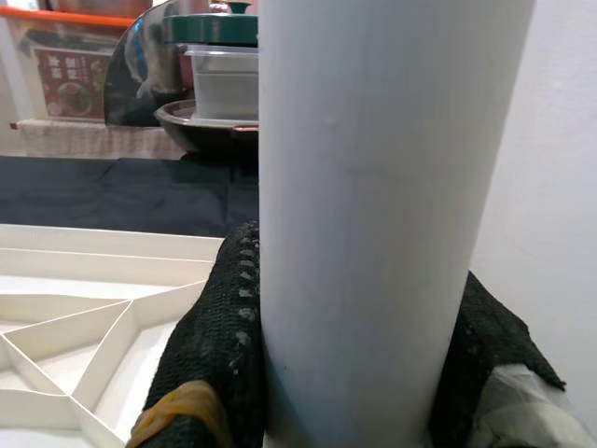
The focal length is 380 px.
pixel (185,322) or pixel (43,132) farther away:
pixel (43,132)
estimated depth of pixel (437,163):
2.2 inches
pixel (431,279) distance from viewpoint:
2.2 inches
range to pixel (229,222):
18.5 inches
